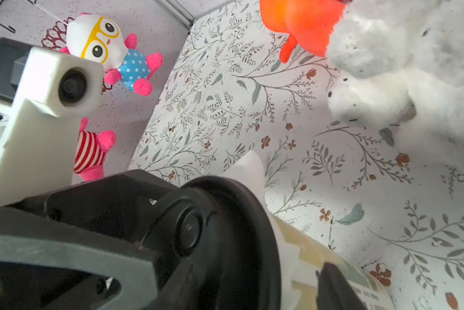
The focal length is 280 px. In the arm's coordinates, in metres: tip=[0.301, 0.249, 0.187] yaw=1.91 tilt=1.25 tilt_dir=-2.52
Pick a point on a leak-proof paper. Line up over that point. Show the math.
Leak-proof paper: at (294, 280)
Where the gripper would land: (265, 283)
Error right in the picture ≈ 0.001 m
Error up in the picture ≈ 0.004 m
Picture right, in the arm's axes = (cos(yaw), sin(yaw)) = (cos(1.91), sin(1.91)) = (-0.333, 0.943)
Picture up, in the arm's axes = (-sin(yaw), cos(yaw)) = (-0.943, -0.333)
Move = error right × picture right + error up × picture up = 0.001 × (-0.333, 0.943) + 0.004 × (-0.943, -0.333) = (-0.004, 0.000) m
Goal = tip + move = (0.301, 0.249) + (-0.004, 0.000) = (0.297, 0.249) m
Distance to move = √((-0.004)² + 0.000²) = 0.004 m
Lined up before the move (within 0.02 m)? 0.004 < 0.02, so yes
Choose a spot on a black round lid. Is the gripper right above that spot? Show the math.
Black round lid: at (241, 256)
Where the gripper would land: (265, 283)
Error right in the picture ≈ -0.006 m
Error up in the picture ≈ 0.009 m
Picture right, in the arm's axes = (cos(yaw), sin(yaw)) = (cos(1.91), sin(1.91)) = (-0.333, 0.943)
Picture up, in the arm's axes = (-sin(yaw), cos(yaw)) = (-0.943, -0.333)
Move = error right × picture right + error up × picture up = -0.006 × (-0.333, 0.943) + 0.009 × (-0.943, -0.333) = (-0.006, -0.009) m
Goal = tip + move = (0.301, 0.249) + (-0.006, -0.009) = (0.295, 0.240) m
Distance to move = √((-0.006)² + (-0.009)²) = 0.011 m
Lined up (within 0.02 m)? 0.011 < 0.02, so yes
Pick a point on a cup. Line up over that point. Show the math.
Cup: at (374, 292)
Where the gripper would land: (265, 283)
Error right in the picture ≈ -0.014 m (measured parallel to the ground, though from here the point appears right of the landing spot)
Error up in the picture ≈ 0.017 m (measured parallel to the ground, though from here the point appears below the landing spot)
Picture right, in the arm's axes = (cos(yaw), sin(yaw)) = (cos(1.91), sin(1.91)) = (-0.333, 0.943)
Picture up, in the arm's axes = (-sin(yaw), cos(yaw)) = (-0.943, -0.333)
Move = error right × picture right + error up × picture up = -0.014 × (-0.333, 0.943) + 0.017 × (-0.943, -0.333) = (-0.011, -0.019) m
Goal = tip + move = (0.301, 0.249) + (-0.011, -0.019) = (0.290, 0.230) m
Distance to move = √((-0.011)² + (-0.019)²) = 0.022 m
Lined up before the move (within 0.02 m)? 0.022 ≥ 0.02, so no
